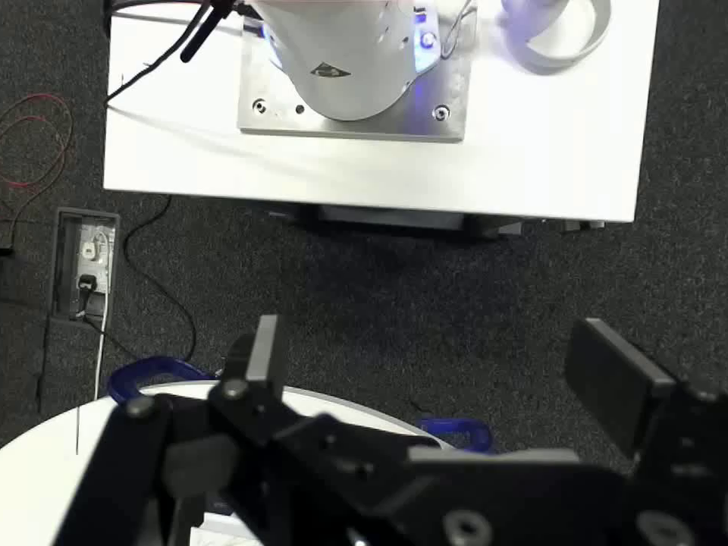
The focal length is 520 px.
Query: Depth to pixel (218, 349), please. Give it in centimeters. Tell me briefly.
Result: Roughly 140.4 centimeters from the viewpoint.
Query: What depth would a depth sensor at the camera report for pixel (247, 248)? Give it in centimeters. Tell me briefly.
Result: 137.8 centimeters from the camera.
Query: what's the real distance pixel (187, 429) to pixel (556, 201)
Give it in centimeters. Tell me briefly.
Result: Approximately 50.8 centimeters.
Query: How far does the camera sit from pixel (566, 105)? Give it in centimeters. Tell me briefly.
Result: About 54.2 centimeters.
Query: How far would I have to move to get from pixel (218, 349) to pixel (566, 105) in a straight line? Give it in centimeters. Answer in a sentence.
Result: It's about 112.0 centimeters.
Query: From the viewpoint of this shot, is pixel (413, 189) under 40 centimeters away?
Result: nope
